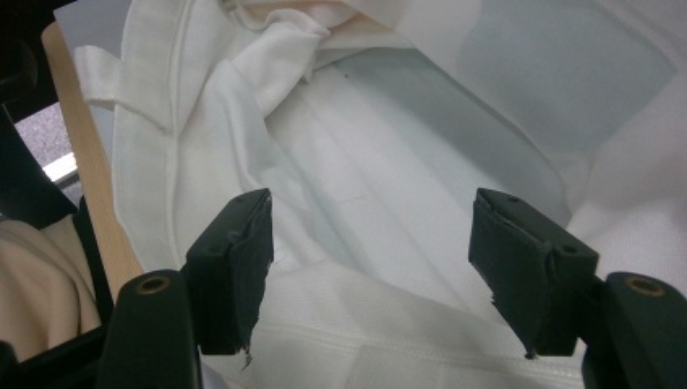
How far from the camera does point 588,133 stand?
178 mm

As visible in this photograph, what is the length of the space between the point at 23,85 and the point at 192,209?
310 mm

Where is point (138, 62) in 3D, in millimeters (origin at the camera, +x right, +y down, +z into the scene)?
(-98, -63, 168)

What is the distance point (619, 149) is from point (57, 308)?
377 mm

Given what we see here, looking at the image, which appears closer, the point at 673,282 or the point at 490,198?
the point at 490,198

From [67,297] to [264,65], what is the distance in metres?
0.234

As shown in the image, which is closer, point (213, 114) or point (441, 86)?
point (213, 114)

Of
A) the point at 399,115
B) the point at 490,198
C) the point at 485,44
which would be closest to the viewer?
the point at 490,198

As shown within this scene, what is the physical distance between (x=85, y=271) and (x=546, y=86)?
0.366m

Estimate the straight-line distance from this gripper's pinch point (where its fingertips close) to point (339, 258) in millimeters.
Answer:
89

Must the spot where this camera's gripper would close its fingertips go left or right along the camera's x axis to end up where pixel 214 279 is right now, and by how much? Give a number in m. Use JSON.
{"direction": "left", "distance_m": 0.034}

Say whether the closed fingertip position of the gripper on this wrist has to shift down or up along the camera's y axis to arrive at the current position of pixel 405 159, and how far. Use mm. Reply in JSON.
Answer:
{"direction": "up", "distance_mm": 28}

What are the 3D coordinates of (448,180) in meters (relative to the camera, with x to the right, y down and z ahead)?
(0.063, -0.008, 0.211)

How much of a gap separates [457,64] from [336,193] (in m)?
0.107

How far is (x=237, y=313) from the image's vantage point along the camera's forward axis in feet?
0.230

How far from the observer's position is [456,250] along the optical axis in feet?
0.620

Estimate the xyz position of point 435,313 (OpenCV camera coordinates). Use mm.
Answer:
(31, 40, 117)

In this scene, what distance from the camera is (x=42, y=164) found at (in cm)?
113.0

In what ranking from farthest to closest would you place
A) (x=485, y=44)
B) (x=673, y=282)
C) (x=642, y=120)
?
(x=485, y=44) > (x=642, y=120) > (x=673, y=282)

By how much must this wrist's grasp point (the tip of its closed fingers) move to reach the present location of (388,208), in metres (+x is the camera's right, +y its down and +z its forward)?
(0.018, 0.002, 0.094)

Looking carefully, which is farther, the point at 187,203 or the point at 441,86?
the point at 441,86

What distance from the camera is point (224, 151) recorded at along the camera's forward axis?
0.630 ft

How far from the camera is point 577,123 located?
18.0 cm

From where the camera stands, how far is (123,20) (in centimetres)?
35.3

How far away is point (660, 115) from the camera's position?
5.81 inches

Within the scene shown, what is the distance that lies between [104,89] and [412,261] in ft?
0.541

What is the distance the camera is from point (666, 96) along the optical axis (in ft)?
0.455
